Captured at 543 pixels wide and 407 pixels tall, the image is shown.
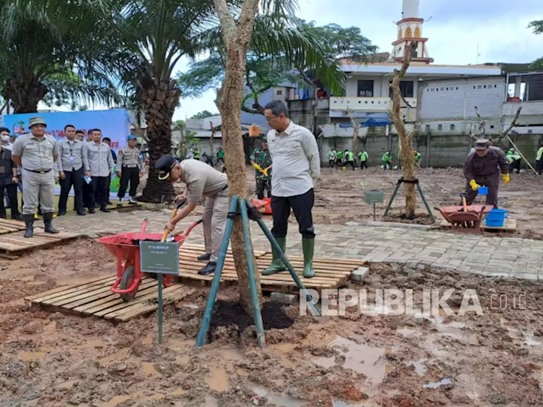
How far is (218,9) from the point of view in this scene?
3.53m

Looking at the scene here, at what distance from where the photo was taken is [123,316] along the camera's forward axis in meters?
3.83

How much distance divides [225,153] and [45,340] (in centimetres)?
189

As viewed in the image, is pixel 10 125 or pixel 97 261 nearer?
pixel 97 261

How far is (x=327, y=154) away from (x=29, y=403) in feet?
97.7

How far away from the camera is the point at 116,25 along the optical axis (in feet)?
30.1

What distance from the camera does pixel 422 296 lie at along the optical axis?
448 centimetres

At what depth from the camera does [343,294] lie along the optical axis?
14.7ft

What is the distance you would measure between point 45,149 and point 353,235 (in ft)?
14.8

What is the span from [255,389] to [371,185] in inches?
626

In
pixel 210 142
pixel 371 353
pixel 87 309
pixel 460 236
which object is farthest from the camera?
pixel 210 142

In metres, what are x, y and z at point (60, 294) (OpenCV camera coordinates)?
(-1.86, 0.81, 4.28)

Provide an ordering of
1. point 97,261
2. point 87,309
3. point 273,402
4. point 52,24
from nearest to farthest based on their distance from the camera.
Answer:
point 273,402, point 87,309, point 97,261, point 52,24

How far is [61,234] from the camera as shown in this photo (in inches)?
274

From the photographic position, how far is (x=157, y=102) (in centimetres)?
1039

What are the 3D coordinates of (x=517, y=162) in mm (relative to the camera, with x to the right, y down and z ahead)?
(11888, -1975, 24098)

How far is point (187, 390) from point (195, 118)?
4109 cm

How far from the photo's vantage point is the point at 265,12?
8.16 m

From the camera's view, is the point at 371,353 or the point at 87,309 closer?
the point at 371,353

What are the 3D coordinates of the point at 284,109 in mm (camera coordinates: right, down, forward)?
(114, -818, 4253)

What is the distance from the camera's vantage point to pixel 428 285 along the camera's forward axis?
15.5 ft

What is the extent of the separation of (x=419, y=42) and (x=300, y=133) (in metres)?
41.9

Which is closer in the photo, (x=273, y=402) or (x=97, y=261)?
(x=273, y=402)
